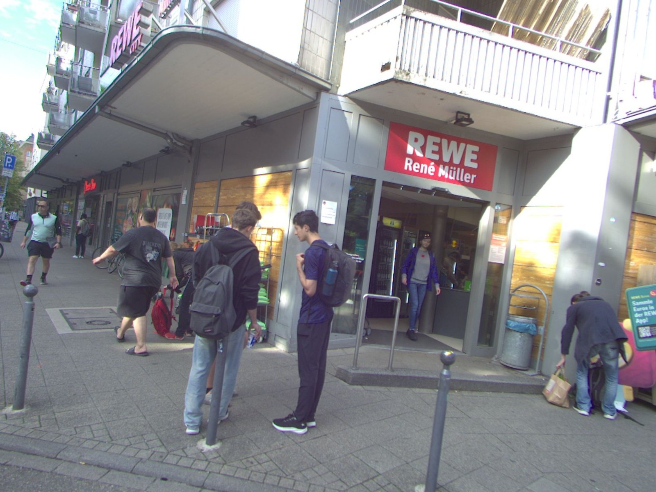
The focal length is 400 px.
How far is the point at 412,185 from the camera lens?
19.5 feet

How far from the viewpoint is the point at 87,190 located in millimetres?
18027

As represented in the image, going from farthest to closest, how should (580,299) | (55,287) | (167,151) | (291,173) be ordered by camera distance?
(167,151) > (55,287) > (291,173) > (580,299)

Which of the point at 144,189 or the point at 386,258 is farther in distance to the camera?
the point at 144,189

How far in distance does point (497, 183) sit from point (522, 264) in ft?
4.07

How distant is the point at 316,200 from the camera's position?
553 cm

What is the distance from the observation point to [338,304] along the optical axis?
322cm

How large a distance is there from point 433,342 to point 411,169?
112 inches

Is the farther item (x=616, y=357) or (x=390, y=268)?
(x=390, y=268)

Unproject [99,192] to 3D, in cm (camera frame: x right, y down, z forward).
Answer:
(-956, -215, 1643)

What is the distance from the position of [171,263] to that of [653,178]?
6.50m

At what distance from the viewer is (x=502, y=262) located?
6.40m

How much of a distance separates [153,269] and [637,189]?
20.8 ft

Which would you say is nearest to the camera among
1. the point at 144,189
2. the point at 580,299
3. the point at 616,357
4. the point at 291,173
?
the point at 616,357

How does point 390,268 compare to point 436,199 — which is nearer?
point 436,199

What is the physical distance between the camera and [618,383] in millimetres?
4671

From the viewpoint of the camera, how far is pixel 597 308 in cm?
472

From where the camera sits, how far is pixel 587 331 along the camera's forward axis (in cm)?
466

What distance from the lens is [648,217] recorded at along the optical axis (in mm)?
5754

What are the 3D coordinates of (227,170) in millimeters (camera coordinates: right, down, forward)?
(-1879, -1353, 7473)

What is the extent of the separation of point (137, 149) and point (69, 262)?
578 centimetres

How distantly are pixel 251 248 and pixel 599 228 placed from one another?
4.82 metres

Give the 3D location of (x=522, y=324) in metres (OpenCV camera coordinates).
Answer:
(2.67, 1.05, 5.71)
